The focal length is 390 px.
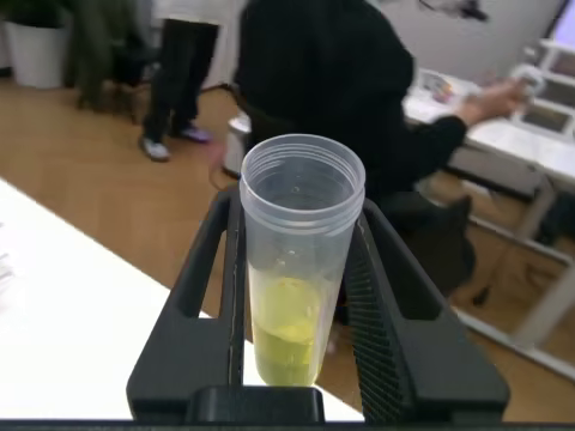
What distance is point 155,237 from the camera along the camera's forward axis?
1.593 m

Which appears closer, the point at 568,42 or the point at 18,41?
the point at 568,42

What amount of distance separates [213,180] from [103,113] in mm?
1079

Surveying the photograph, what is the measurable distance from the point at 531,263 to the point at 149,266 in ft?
6.257

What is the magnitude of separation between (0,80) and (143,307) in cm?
313.6

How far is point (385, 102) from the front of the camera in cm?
70.3

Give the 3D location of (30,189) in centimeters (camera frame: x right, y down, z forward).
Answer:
(-116.0, -11.6, 167.6)

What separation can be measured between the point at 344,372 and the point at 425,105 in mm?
979

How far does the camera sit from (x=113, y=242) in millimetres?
1509

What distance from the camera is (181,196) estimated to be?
6.208 ft

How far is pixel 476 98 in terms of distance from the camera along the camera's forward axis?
77.8 cm

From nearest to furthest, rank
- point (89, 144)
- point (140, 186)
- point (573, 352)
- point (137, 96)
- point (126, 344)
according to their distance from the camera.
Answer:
point (126, 344) → point (573, 352) → point (140, 186) → point (89, 144) → point (137, 96)

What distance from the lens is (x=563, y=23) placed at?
6.666 ft

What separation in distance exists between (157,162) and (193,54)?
613 mm

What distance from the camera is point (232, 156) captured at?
2128 millimetres

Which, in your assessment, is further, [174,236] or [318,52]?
[174,236]

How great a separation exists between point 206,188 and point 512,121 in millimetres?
1374

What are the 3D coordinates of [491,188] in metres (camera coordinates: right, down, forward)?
(1.456, -0.192, 2.869)

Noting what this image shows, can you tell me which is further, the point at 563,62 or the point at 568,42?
the point at 568,42

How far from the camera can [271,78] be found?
0.798m

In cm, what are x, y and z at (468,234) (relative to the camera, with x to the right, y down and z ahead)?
(100.3, 10.4, 221.6)

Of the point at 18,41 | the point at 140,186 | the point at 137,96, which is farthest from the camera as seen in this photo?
the point at 137,96

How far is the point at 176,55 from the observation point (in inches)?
78.93
